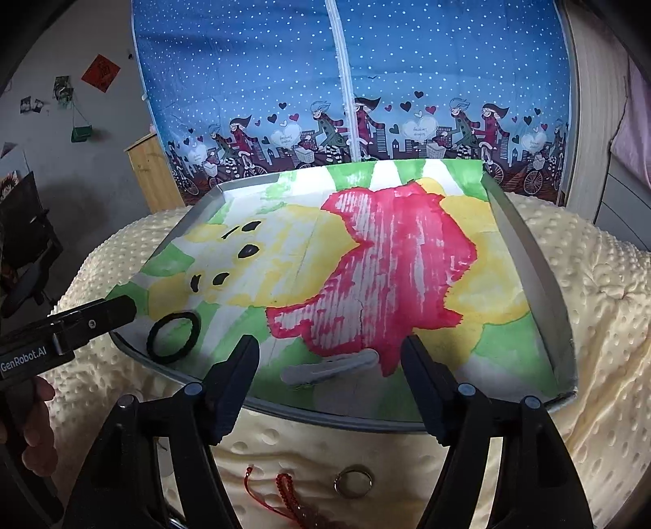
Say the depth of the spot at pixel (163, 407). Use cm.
About 6.1 cm.

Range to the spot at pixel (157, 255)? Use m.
About 0.234 m.

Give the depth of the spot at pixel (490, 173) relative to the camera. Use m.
About 0.573 m.

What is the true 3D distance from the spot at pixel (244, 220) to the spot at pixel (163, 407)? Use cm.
About 25.6 cm.

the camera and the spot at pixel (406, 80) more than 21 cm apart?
Yes.

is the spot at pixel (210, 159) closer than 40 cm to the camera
No.

